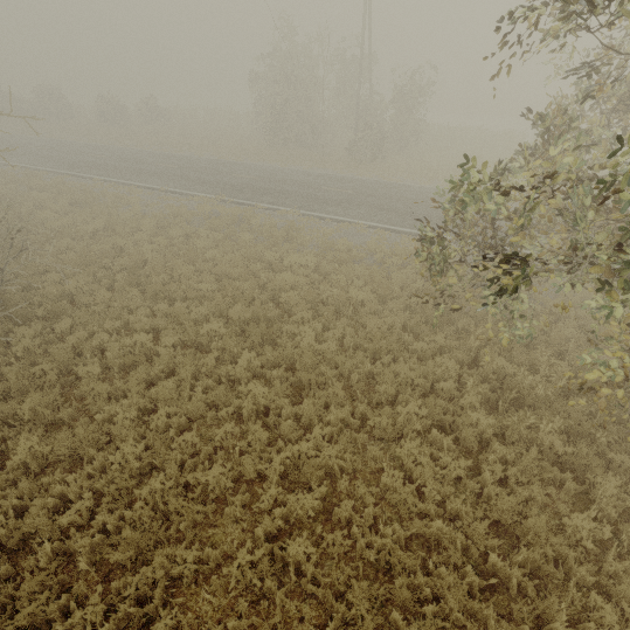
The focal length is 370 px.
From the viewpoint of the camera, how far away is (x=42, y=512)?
5780mm

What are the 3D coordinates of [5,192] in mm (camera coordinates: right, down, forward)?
(-15265, -6011, 19633)

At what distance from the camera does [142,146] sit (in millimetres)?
30970

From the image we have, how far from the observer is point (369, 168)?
2517 cm

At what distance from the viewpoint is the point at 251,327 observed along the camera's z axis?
945 centimetres

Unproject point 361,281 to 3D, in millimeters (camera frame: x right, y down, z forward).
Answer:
(1542, -1076, 12138)

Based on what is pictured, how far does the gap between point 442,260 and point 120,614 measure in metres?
7.93

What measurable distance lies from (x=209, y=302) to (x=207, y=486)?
538 centimetres

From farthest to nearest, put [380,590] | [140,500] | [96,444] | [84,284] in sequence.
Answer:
[84,284] > [96,444] > [140,500] > [380,590]

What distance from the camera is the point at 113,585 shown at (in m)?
5.02

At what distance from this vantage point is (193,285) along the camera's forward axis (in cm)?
1192

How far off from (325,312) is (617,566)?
7.69 m

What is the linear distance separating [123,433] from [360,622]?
5053 millimetres

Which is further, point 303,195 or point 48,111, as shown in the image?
point 48,111

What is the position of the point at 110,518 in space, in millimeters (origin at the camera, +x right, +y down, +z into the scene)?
(-3094, 3098, 5667)

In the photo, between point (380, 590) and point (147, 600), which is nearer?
point (380, 590)

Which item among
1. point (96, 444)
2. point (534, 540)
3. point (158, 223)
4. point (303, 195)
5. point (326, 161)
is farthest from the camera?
point (326, 161)

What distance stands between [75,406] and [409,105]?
27.2m

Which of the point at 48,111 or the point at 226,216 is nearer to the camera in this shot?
the point at 226,216

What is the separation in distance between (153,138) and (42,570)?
109ft

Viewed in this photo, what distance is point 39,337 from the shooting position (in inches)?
364
